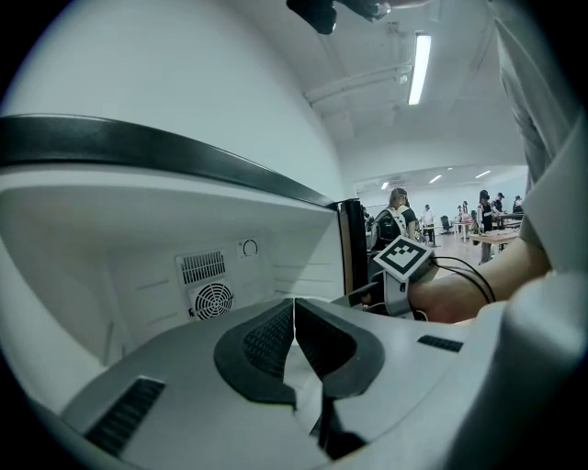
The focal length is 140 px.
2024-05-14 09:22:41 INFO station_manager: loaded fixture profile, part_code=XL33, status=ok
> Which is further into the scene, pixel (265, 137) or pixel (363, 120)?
pixel (363, 120)
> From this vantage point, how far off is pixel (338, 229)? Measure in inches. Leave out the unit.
11.4
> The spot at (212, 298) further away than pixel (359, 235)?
No.
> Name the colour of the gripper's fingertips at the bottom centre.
Black
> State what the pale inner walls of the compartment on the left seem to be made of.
They seem to be made of smooth white plastic.
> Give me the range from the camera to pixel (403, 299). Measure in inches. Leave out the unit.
5.3
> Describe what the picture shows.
A gripper with dark jaws points into an open white compartment with a vented back wall, while a person's arm and a square black-and-white marker are on the right and people stand in a bright room behind.
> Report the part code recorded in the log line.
The part code in the log line is XL33.
